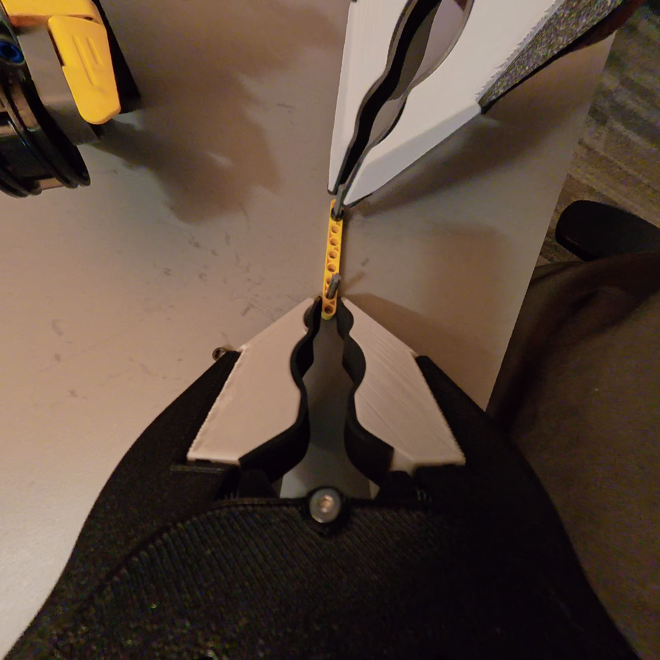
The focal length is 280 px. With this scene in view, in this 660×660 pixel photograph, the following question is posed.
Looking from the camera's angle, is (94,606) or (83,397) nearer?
(94,606)

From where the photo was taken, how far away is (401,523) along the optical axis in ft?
0.16

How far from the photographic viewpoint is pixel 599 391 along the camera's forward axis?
5.35 inches

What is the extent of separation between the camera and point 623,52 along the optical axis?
62.74 inches

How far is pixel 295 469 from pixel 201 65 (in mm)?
248

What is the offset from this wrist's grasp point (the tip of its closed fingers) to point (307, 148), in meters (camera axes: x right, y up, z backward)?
(-0.015, 0.101, -0.024)

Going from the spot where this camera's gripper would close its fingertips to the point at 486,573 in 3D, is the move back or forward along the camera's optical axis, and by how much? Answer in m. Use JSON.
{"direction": "back", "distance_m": 0.109}

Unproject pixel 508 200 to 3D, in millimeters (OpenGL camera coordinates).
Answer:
(126, 92, -196)

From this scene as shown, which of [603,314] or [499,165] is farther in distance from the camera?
[499,165]

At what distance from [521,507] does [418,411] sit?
2.8cm

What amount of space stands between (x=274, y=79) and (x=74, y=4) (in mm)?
124

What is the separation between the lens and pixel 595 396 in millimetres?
136

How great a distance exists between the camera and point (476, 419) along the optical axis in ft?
0.24

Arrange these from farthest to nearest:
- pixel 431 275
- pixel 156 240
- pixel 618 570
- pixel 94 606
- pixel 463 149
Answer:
pixel 463 149
pixel 431 275
pixel 156 240
pixel 618 570
pixel 94 606

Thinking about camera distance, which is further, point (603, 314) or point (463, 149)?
point (463, 149)

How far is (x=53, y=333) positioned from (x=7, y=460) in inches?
2.13

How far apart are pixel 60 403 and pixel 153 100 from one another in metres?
0.17

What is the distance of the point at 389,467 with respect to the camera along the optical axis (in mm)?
67

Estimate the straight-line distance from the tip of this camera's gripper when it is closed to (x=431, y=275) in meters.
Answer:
0.07

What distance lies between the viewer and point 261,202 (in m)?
0.16

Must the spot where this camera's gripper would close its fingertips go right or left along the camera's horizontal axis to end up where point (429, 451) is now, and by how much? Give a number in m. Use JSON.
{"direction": "right", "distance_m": 0.024}

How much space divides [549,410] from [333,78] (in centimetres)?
25.0

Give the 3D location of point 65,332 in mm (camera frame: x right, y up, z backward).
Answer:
(-123, -1, -129)

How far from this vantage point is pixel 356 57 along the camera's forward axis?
108 millimetres

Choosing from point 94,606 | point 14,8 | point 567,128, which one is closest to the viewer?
point 94,606

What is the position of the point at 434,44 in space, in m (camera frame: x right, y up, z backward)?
(0.082, 0.224, -0.218)

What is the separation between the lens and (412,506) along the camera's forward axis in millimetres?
52
